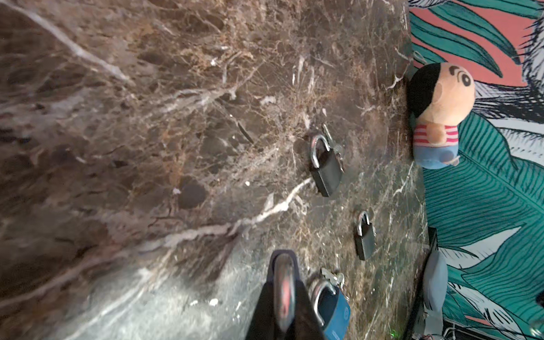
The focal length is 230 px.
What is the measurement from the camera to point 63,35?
9.0cm

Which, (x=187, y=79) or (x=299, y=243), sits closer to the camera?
(x=187, y=79)

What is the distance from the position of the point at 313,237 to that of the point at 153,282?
0.432 feet

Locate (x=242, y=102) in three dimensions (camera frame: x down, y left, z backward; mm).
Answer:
(-41, 19, -150)

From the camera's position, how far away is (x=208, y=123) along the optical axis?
134 millimetres

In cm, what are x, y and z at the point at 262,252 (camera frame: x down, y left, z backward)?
(5.3, 0.6, -16.6)

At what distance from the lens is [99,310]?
0.333ft

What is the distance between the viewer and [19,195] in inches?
3.32

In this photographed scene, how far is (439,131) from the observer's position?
0.388 meters

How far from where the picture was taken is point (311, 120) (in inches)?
8.05

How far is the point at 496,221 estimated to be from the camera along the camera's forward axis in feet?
1.669

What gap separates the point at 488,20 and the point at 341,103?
420 millimetres

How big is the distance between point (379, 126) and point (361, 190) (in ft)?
0.325

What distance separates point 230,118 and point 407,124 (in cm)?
39.3

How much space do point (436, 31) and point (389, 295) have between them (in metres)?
0.492

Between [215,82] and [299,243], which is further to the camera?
[299,243]

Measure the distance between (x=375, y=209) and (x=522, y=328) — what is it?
0.604m

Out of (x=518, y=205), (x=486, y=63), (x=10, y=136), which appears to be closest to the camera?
(x=10, y=136)

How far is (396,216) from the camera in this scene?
1.234 ft

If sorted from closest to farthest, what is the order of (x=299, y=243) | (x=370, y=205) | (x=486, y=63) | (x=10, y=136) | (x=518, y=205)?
(x=10, y=136) < (x=299, y=243) < (x=370, y=205) < (x=486, y=63) < (x=518, y=205)

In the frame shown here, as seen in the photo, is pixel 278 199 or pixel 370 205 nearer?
pixel 278 199

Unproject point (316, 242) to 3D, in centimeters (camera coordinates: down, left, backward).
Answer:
(6.1, -4.0, -21.3)

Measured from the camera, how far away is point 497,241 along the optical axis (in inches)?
20.53
